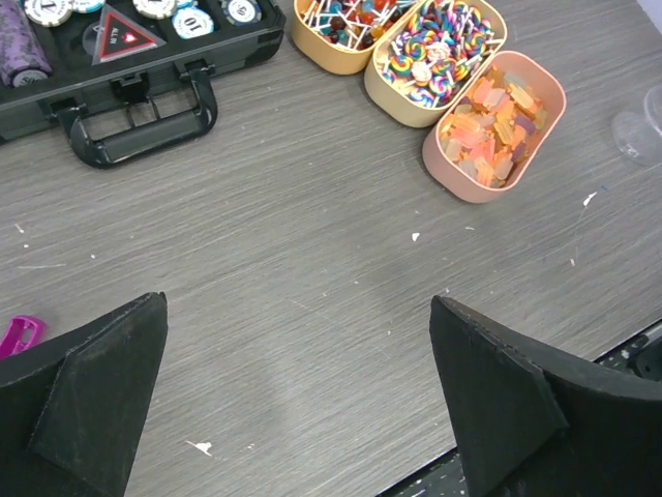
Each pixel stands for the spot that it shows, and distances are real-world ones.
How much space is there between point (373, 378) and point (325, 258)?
4.74 inches

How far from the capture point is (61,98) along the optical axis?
1.200ft

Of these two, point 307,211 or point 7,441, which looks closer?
point 7,441

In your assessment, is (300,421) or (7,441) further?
(300,421)

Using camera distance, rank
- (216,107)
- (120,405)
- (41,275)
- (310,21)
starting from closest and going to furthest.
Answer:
(120,405), (41,275), (216,107), (310,21)

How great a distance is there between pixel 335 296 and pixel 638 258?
1.200 feet

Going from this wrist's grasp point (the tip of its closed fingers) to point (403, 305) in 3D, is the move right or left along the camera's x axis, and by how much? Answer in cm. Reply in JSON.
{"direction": "right", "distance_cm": 8.2}

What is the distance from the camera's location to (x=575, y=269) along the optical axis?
0.504m

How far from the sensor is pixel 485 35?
0.527 meters

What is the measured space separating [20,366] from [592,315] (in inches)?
20.98

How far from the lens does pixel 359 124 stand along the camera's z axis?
493 millimetres

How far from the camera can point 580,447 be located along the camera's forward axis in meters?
0.072

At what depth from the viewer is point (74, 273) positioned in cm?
37.2

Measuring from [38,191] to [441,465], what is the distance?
0.437m

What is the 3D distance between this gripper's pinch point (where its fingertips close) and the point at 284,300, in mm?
267

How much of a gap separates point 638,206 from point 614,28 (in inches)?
10.97

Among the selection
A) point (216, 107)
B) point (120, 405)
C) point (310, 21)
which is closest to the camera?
point (120, 405)

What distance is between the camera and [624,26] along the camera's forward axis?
2.156ft

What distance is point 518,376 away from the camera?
91mm

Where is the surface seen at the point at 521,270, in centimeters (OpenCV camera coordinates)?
(20.2, 2.4, 48.6)

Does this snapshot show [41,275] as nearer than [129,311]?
No

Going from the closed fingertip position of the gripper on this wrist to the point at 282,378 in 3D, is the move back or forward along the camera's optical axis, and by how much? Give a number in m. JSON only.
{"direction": "forward", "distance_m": 0.241}

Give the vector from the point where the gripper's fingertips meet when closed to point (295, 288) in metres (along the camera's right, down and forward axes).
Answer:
(-0.023, 0.018, 0.269)

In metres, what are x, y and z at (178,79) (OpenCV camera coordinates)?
(-0.145, -0.161, 0.417)

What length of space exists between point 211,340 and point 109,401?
0.956 ft

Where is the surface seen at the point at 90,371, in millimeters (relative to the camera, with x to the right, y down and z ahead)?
(-52, 26, 93)

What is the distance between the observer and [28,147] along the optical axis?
15.50 inches
